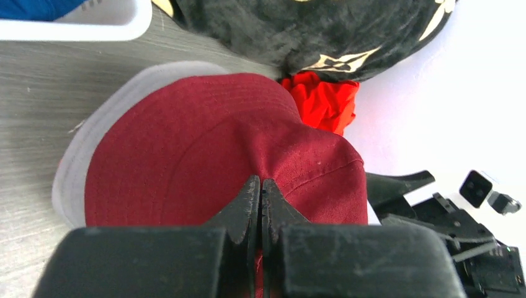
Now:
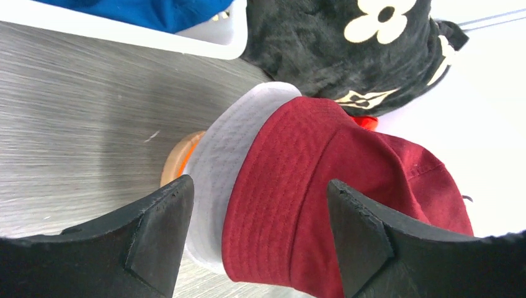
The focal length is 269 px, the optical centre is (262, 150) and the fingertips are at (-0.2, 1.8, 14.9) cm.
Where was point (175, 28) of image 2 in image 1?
[49, 13]
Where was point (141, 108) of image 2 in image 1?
[60, 99]
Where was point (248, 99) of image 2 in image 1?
[131, 85]
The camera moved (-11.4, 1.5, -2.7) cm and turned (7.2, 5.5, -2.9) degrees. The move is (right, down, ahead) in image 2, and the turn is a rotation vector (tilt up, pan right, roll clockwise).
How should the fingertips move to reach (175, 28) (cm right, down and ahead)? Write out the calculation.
In image 1: (49, 13)
Lens distortion: small
Without the rotation = (49, 13) rotated by (-7.2, -5.5, 2.9) degrees = (25, 33)
Parallax in x = 25 - 175 = -150 px
Pixels from centre = 25 - 262 = -237 px
Depth = (focal length * move right - pixels from centre * move ahead) / parallax = (269 * (-11.4) - (-237) * (-2.7)) / (-150) = (-3066.6 - 639.9) / (-150) = -3706.5 / (-150) = 24.7 cm
Right of the camera ~ -8.1 cm
Down from the camera ~ -11.4 cm
Offset = (right, down, depth) - fingertips = (-8.1, -11.4, 24.7) - (-0.2, 1.8, 14.9) = (-7.9, -13.2, 9.8) cm
Would the fingertips close on that exact spot? no
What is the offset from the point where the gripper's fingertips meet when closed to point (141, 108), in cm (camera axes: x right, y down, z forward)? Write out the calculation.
In image 1: (60, 99)
Lens distortion: small
Without the rotation = (60, 99) rotated by (-7.2, -5.5, 2.9) degrees = (23, 119)
Parallax in x = 23 - 141 = -118 px
Pixels from centre = 23 - 262 = -239 px
Depth = (focal length * move right - pixels from centre * move ahead) / parallax = (269 * (-11.4) - (-239) * (-2.7)) / (-118) = (-3066.6 - 645.3) / (-118) = -3711.9 / (-118) = 31.5 cm
Right of the camera = (x - centre x) * depth / focal length = (141 - 262) * 31.5 / 269 = -14.2 cm
Down from the camera = (y - centre y) * depth / focal length = (108 - 150) * 31.5 / 269 = -4.9 cm
Offset = (right, down, depth) - fingertips = (-14.2, -4.9, 31.5) - (-0.2, 1.8, 14.9) = (-14.0, -6.7, 16.6) cm
Would the fingertips close on that exact spot? no
